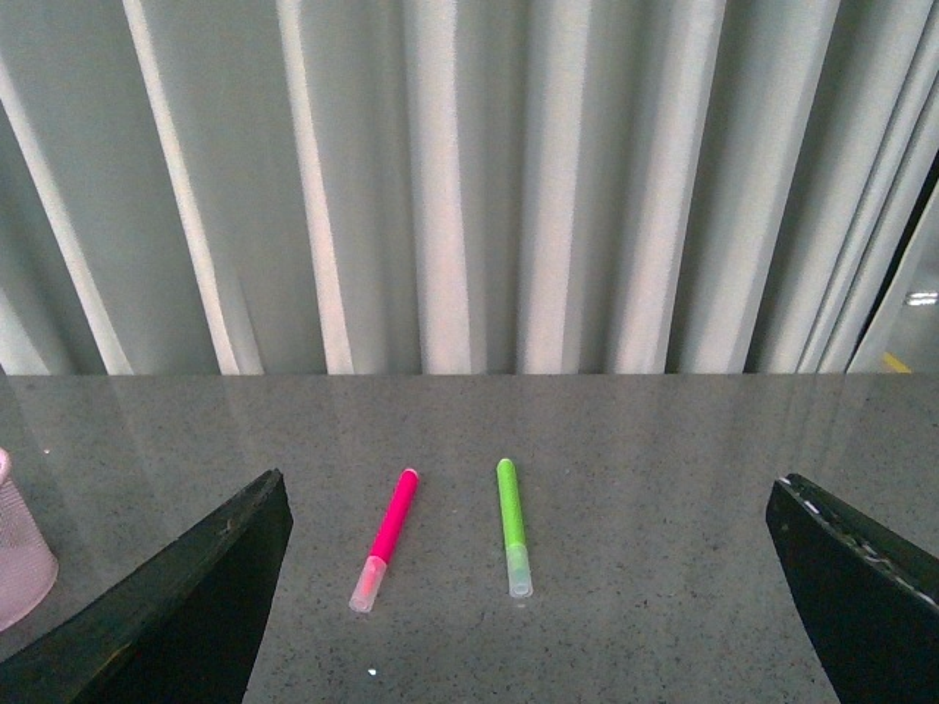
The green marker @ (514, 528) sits 35.9cm from the gripper's fingertips.
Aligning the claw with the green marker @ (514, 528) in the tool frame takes 2.4cm right and 26.3cm down.
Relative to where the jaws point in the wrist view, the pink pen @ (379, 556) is 26.3cm down.
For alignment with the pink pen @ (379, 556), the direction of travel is left.
